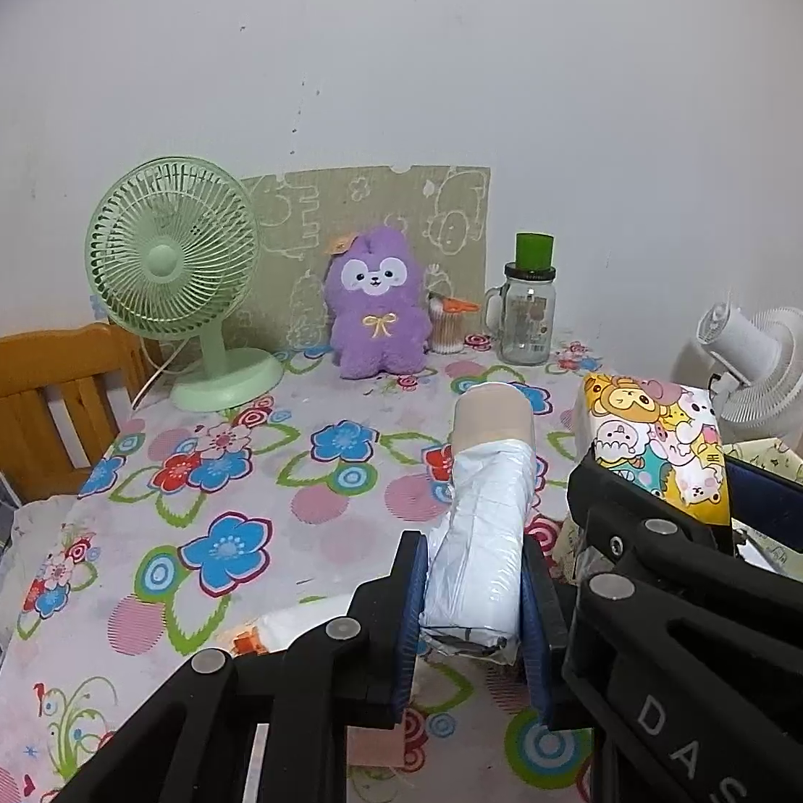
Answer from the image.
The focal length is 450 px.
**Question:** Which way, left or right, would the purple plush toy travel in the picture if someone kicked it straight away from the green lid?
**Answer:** Left

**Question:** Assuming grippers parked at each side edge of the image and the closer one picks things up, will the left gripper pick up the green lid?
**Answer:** No

